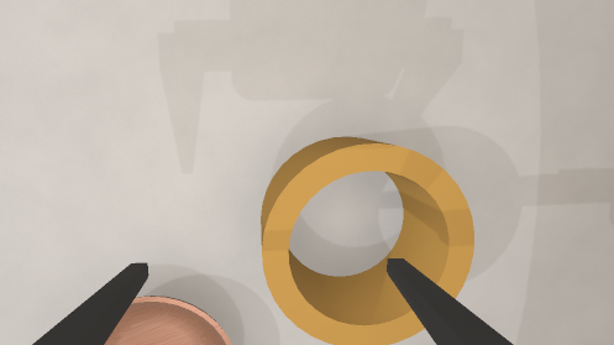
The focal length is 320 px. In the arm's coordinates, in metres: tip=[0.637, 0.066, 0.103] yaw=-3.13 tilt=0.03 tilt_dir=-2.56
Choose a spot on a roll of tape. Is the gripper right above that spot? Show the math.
Roll of tape: at (368, 292)
Spot straight below the gripper: (267, 248)
Offset right in the picture ≈ 0.059 m
Offset up in the picture ≈ -0.040 m
Picture right, in the arm's axes = (cos(yaw), sin(yaw)) = (cos(-3.13), sin(-3.13)) = (-1.000, -0.012)
Picture up, in the arm's axes = (-sin(yaw), cos(yaw)) = (0.012, -1.000)
Move = offset right × picture right + offset up × picture up = 0.059 × (-1.000, -0.012) + (-0.040) × (0.012, -1.000) = (-0.059, 0.039) m
Target = tip + move = (0.637, 0.066) + (-0.059, 0.039) = (0.578, 0.105) m
Distance to move = √((-0.059)² + 0.039²) = 0.071 m
Lined up (within 0.02 m)? 0.071 ≥ 0.02, so no
